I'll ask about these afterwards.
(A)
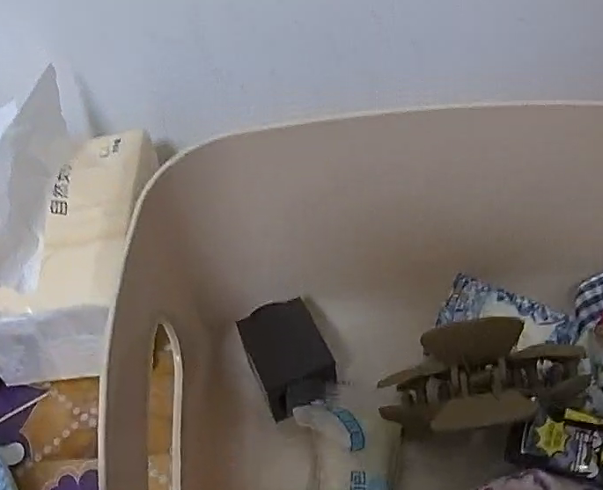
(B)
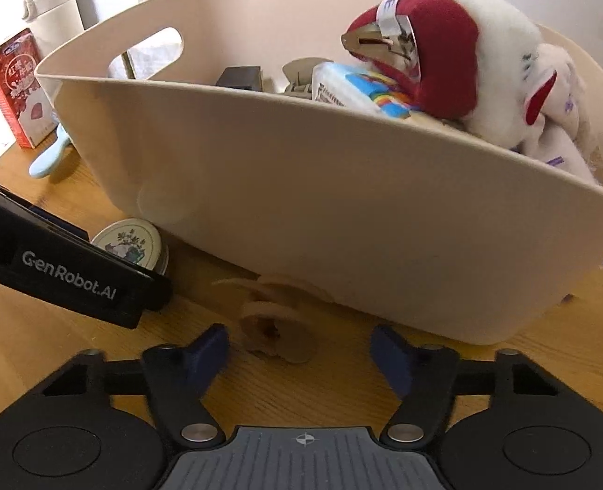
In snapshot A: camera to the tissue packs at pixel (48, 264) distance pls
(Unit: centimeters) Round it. The depth is 29cm.
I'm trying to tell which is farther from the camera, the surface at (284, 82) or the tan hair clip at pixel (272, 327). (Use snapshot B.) That would be the surface at (284, 82).
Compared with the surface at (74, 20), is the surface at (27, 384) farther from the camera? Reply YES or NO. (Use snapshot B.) NO
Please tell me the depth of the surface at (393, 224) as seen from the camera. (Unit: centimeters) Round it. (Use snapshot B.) 10cm or so.
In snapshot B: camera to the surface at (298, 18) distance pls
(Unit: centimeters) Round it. It's 24cm away.
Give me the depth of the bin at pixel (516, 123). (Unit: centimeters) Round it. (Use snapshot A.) The depth is 26cm.
